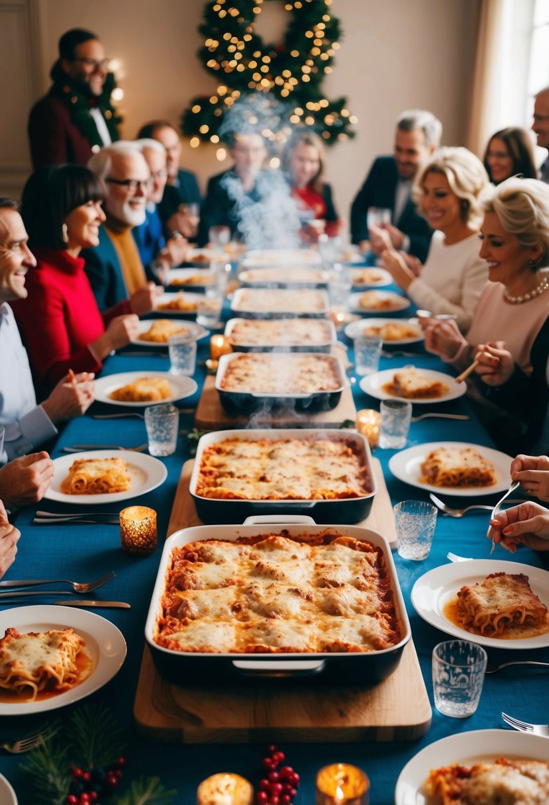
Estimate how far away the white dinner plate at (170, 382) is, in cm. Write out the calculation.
Opposite edges: (94, 392), (197, 387)
Physical size ≈ 35.3 cm
Size in pixels = √((197 - 94)² + (392 - 387)²) = 103 px
Focal length ≈ 780 px
Distance from the camera = focal length × physical size / size in pixels = 780 × 35.3 / 103 = 267.3 cm
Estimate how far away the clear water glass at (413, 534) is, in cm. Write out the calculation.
Opposite edges: (415, 500), (415, 561)
Physical size ≈ 13.2 cm
Size in pixels = 561 - 500 = 61 px
Distance from the camera = focal length × physical size / size in pixels = 780 × 13.2 / 61 = 168.8 cm
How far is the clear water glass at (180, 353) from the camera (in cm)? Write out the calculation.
Opposite edges: (187, 334), (187, 376)
Physical size ≈ 15.3 cm
Size in pixels = 376 - 334 = 42 px
Distance from the camera = focal length × physical size / size in pixels = 780 × 15.3 / 42 = 284.1 cm
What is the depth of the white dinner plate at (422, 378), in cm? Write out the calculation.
Opposite edges: (361, 379), (466, 390)
Physical size ≈ 36.6 cm
Size in pixels = √((466 - 361)² + (390 - 379)²) = 106 px
Distance from the camera = focal length × physical size / size in pixels = 780 × 36.6 / 106 = 269.3 cm
